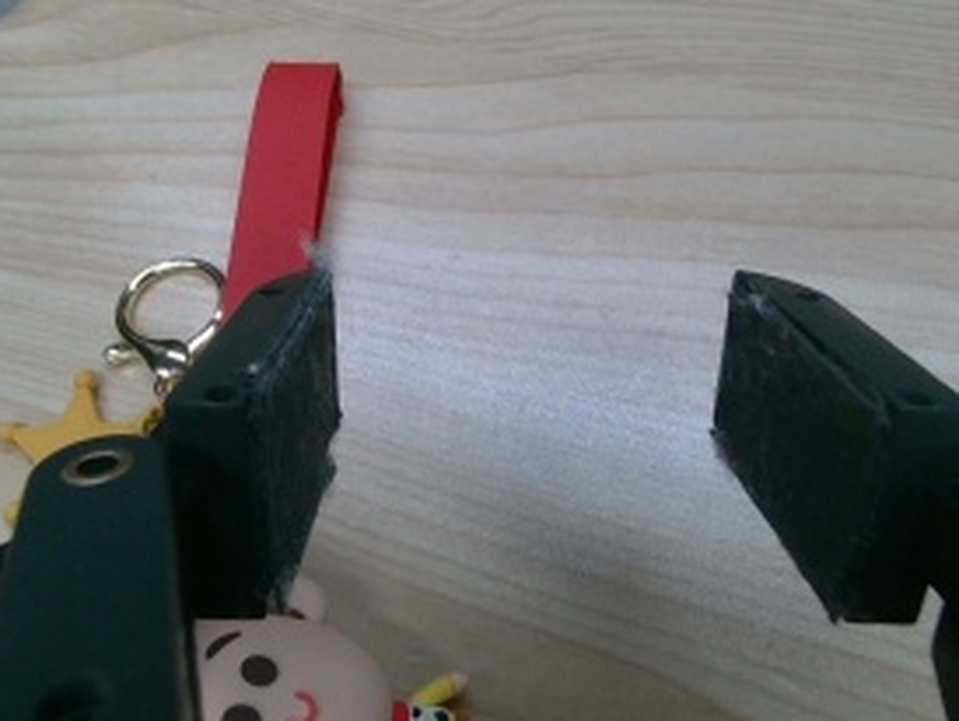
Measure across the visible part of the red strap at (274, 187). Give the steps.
True span ≈ 1.7 cm
Endpoints: (244, 182), (324, 196)
Span in pixels = √((324 − 244)² + (196 − 182)²) = 81 px
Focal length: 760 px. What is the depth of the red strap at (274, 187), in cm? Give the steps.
Depth = focal length × true span / span in pixels = 760 × 1.7 / 81 = 16.0 cm
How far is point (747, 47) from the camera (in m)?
0.191
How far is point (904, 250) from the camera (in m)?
0.160
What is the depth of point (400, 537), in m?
0.134
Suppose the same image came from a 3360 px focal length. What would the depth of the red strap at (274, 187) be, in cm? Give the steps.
Depth = focal length × true span / span in pixels = 3360 × 1.7 / 81 = 70.5 cm
